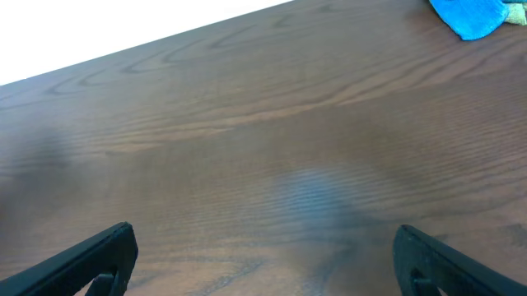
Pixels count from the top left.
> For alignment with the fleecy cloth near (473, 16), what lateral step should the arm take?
0.285 m right
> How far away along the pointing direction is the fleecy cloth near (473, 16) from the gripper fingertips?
0.329 m
